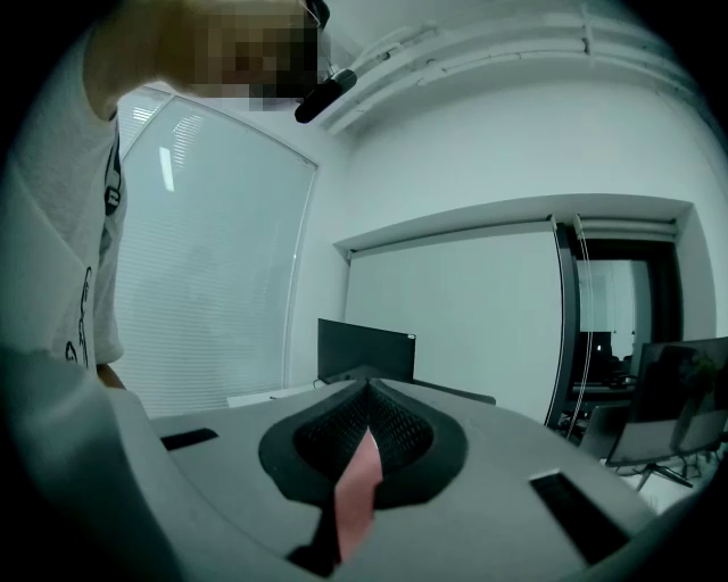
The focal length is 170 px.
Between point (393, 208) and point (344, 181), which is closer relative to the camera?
point (393, 208)

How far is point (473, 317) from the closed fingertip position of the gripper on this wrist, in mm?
858

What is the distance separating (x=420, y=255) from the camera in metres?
1.009

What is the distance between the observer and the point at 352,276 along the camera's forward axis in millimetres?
1366

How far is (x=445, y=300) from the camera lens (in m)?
0.875

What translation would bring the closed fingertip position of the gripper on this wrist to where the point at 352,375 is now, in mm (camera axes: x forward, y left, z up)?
(663, 58, -339)

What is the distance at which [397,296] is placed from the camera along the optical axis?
1073 millimetres

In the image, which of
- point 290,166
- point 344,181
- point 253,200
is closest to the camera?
point 253,200

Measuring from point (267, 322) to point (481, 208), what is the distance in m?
1.347

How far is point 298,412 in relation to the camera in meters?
0.061

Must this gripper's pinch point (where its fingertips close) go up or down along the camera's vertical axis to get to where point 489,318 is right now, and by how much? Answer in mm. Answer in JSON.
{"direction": "down", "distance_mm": 69}

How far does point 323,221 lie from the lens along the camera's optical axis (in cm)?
127.6

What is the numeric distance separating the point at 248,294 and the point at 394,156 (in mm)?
1399

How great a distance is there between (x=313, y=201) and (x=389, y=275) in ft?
2.690

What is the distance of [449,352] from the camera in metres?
0.816

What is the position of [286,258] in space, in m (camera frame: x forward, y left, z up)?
(1.083, 0.535, 0.234)

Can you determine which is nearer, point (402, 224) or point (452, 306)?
point (452, 306)

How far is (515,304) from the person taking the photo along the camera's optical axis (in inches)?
25.48

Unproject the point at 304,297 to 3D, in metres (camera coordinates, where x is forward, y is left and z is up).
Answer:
(1.168, 0.432, -0.028)

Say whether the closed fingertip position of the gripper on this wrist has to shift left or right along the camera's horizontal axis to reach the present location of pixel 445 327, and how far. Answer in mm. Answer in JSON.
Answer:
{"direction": "right", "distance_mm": 429}

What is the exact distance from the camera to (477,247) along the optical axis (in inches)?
31.31

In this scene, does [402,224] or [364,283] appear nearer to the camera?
[402,224]

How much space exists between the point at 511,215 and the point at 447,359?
2.653 ft

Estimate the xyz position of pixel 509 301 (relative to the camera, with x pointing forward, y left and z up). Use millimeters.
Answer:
(669, -672, -40)

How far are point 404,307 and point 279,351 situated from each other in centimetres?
86.2

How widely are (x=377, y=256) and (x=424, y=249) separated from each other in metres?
0.363

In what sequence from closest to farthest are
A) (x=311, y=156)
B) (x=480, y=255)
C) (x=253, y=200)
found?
1. (x=480, y=255)
2. (x=253, y=200)
3. (x=311, y=156)
